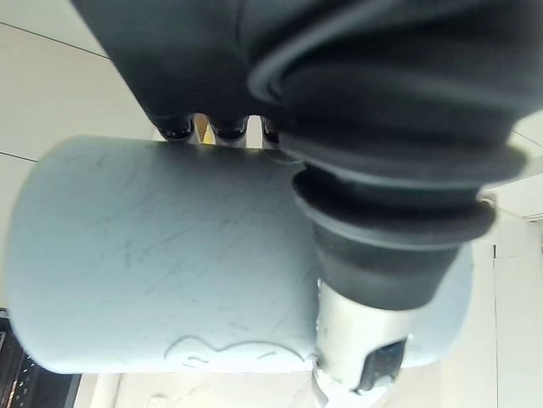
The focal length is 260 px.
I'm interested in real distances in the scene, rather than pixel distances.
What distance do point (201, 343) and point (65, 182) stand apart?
0.065 meters

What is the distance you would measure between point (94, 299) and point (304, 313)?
0.202 feet

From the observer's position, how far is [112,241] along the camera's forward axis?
0.245ft

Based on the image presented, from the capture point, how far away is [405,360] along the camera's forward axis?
90 mm

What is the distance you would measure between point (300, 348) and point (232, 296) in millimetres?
29

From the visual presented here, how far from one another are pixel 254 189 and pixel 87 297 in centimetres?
5.7

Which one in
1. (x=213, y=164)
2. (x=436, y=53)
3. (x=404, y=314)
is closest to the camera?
(x=436, y=53)

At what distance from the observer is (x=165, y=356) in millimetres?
79

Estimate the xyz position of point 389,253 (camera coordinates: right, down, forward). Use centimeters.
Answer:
(2.3, 0.9, 5.4)

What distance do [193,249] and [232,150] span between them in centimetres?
3.8

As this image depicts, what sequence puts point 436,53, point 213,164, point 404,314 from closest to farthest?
point 436,53
point 404,314
point 213,164

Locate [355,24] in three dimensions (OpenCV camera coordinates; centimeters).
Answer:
(1.2, -2.9, 3.9)

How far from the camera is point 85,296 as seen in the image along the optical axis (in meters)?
0.073

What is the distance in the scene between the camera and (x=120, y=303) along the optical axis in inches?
2.91

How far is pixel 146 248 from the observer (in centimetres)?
7.5

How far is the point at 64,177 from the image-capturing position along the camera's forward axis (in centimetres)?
7.9

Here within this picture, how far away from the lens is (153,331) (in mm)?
77

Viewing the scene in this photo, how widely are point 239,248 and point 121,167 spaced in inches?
1.83

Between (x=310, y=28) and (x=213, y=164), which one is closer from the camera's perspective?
(x=310, y=28)

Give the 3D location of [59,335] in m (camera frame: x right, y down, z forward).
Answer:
(-0.065, 0.036, 0.075)

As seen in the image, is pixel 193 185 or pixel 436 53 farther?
pixel 193 185

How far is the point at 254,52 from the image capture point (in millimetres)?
49

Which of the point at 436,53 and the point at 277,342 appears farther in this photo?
the point at 277,342
